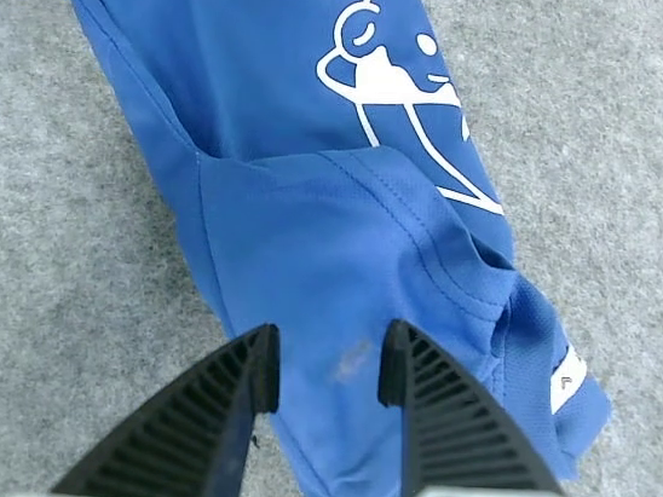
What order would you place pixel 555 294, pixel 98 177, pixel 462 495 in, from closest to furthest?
pixel 462 495 → pixel 98 177 → pixel 555 294

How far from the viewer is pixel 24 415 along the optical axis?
18.7cm

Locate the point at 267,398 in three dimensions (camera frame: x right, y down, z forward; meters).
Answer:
(-0.014, 0.033, 0.122)

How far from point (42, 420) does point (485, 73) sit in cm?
23.5

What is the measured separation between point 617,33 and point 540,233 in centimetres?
12.5

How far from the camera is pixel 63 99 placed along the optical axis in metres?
0.218

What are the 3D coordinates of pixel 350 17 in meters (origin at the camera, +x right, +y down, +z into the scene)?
(0.008, -0.101, 0.238)

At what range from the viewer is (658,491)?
0.232m

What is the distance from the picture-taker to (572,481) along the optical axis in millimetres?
225

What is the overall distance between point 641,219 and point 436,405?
0.211 meters

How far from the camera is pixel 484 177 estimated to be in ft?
0.757

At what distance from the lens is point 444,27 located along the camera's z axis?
0.263 meters

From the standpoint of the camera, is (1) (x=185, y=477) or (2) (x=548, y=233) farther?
(2) (x=548, y=233)

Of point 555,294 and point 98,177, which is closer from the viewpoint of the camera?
point 98,177

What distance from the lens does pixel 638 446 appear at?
23.5 centimetres

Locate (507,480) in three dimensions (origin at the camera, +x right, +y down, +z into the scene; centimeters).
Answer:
(2.6, 3.5, 8.3)

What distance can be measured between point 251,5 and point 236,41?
18mm

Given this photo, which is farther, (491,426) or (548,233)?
(548,233)

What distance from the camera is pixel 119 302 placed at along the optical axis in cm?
20.2

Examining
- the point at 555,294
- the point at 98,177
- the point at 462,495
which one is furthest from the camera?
the point at 555,294

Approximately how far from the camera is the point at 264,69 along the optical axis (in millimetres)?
225

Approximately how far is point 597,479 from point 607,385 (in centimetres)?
3.9

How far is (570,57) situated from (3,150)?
0.852ft
